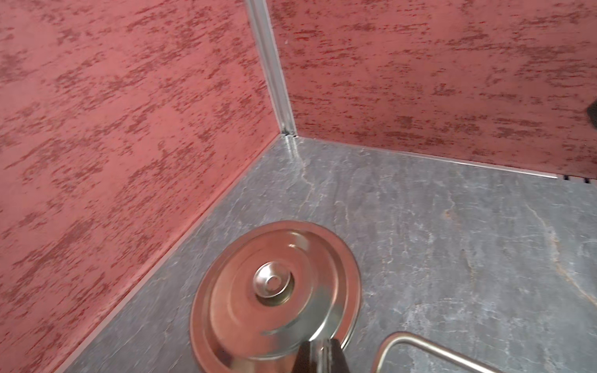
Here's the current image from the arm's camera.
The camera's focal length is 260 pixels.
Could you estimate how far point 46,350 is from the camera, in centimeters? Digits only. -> 41.3
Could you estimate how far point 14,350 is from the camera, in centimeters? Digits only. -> 38.3
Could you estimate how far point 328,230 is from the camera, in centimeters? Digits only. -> 47.0
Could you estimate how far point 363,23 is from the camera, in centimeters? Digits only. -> 53.9
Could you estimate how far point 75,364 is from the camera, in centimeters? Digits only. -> 40.3
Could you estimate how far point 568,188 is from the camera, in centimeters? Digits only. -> 41.9
